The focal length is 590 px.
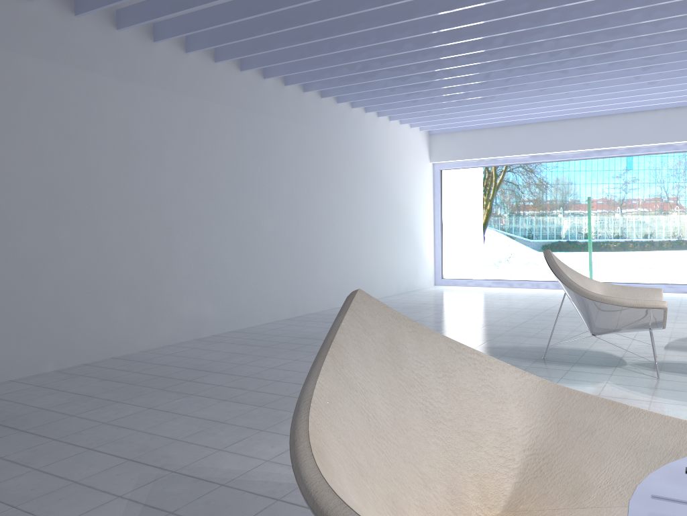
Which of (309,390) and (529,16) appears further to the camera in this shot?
(529,16)

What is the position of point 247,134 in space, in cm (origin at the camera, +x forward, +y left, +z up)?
(577, 93, 120)

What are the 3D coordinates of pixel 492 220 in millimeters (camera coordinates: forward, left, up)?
(10921, -2740, 696)

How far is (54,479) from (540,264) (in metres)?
9.49

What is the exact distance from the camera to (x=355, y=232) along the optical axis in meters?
7.56

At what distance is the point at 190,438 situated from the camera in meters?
2.65

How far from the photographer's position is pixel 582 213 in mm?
10121

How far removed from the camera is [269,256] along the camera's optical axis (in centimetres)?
607

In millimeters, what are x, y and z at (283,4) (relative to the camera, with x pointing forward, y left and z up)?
(4104, 414, 1747)

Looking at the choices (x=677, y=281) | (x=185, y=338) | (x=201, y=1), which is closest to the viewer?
(x=201, y=1)

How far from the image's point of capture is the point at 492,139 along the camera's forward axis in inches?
357

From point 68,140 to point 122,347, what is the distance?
157 centimetres

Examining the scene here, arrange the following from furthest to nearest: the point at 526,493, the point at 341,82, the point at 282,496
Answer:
the point at 341,82 > the point at 282,496 > the point at 526,493

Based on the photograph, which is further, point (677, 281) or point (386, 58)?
point (677, 281)

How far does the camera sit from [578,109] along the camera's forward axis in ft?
26.4

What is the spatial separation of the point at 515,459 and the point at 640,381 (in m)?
2.45

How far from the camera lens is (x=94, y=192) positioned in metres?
4.33

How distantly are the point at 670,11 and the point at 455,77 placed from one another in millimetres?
2320

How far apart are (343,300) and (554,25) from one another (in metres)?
3.87

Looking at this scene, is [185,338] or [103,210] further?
[185,338]

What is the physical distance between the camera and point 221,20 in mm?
4401

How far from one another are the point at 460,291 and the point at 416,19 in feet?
16.0

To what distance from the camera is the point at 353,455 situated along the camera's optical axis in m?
1.18
